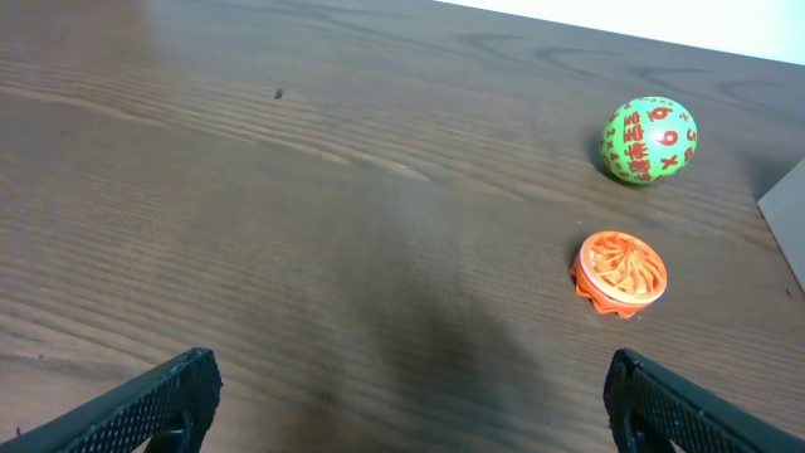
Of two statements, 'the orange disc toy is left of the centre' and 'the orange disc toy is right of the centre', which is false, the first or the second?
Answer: The first
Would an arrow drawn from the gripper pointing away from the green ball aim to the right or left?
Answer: Left
